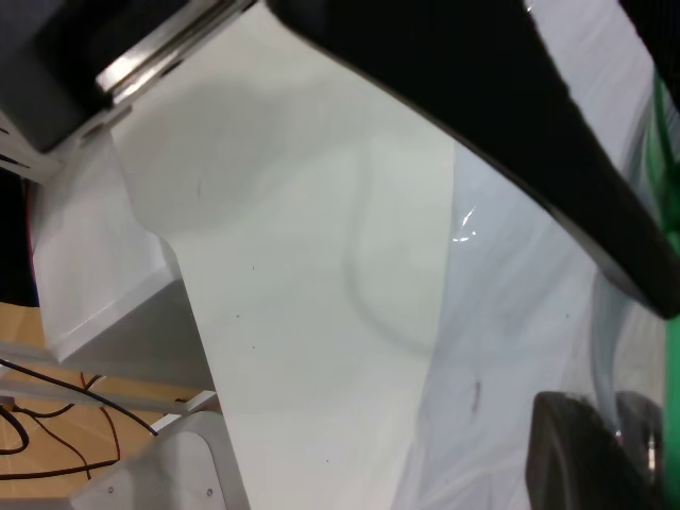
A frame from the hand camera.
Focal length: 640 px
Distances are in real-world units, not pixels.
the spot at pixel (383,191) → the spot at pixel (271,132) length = 11 cm
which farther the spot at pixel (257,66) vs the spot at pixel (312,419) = the spot at pixel (257,66)
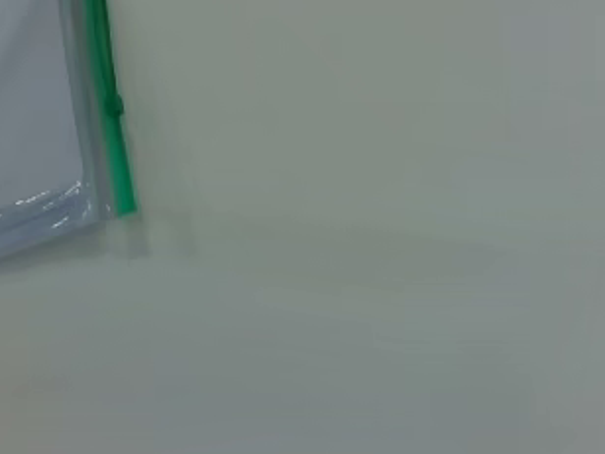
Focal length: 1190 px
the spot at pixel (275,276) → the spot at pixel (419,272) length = 6 cm
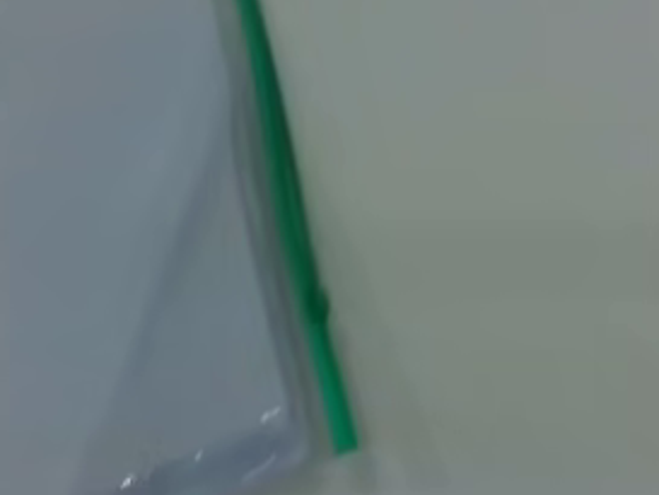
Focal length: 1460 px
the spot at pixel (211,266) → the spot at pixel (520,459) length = 15 cm
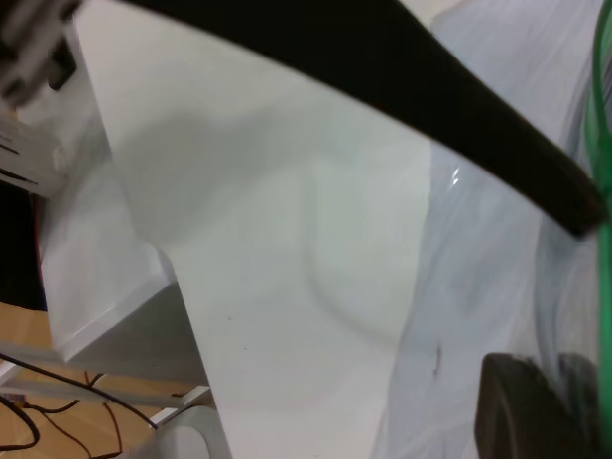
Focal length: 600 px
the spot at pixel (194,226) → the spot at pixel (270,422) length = 17 cm
